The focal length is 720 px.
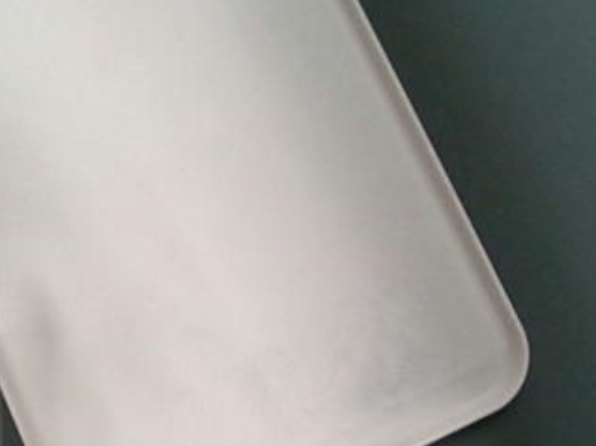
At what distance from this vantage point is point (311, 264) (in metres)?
0.41

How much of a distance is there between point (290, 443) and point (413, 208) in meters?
0.15

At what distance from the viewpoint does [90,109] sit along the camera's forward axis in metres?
0.42

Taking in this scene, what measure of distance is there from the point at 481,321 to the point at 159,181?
0.20 meters

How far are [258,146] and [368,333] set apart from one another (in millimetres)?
125

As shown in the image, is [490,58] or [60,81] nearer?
[60,81]

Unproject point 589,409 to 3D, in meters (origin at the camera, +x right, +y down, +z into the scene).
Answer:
(0.163, 0.105, 0.408)

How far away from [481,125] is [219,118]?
154 mm

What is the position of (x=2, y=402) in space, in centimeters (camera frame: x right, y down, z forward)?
(-16.3, 9.9, 37.8)

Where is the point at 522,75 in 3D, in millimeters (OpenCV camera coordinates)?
(132, -87, 450)

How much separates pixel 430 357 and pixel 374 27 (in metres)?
0.20

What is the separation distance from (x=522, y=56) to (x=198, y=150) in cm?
20.1

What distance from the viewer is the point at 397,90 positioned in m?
0.44

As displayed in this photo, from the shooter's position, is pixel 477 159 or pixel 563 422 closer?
pixel 563 422

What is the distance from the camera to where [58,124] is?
1.365 feet

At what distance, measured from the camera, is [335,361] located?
40.1 centimetres

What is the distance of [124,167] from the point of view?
414 millimetres

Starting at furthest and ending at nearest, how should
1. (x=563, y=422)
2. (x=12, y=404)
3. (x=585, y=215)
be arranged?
1. (x=585, y=215)
2. (x=563, y=422)
3. (x=12, y=404)

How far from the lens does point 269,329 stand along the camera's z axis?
1.318 feet

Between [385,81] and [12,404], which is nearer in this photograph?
[12,404]

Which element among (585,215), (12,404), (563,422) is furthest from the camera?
(585,215)

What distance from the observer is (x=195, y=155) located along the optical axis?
420 mm

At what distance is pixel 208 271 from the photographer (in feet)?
1.33
